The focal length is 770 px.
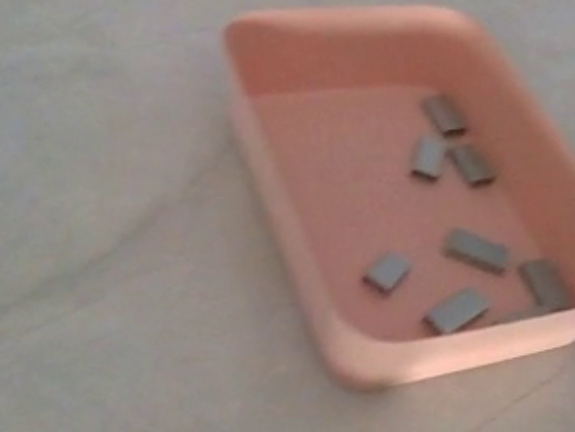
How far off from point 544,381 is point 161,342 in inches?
5.92

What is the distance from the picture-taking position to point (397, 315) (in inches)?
12.04

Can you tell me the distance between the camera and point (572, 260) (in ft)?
1.056

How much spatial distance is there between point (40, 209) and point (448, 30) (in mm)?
210

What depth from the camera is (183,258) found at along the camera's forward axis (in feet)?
1.029

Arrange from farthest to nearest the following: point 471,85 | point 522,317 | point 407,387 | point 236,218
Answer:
point 471,85
point 236,218
point 522,317
point 407,387

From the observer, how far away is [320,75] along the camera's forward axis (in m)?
0.386

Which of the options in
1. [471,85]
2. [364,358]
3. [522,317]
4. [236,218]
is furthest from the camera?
[471,85]

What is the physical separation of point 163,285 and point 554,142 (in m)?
0.176

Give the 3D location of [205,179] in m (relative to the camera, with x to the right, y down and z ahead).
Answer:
(-0.035, -0.015, 0.344)

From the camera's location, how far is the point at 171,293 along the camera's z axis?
30.1 cm

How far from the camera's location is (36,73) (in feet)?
1.224

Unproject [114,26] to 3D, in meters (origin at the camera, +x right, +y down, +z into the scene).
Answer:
(-0.085, -0.094, 0.406)

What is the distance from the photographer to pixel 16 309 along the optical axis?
11.29 inches

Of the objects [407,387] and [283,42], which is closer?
[407,387]

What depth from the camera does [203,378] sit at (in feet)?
0.912

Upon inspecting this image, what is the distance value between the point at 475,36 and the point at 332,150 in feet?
0.299

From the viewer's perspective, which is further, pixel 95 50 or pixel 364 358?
pixel 95 50

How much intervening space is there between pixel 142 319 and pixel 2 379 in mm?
52

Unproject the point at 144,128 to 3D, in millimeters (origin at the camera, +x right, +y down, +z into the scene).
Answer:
(-64, -38, 360)

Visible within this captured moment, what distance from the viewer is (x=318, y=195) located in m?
0.345

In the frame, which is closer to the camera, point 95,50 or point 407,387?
point 407,387

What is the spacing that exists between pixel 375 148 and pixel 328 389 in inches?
5.26
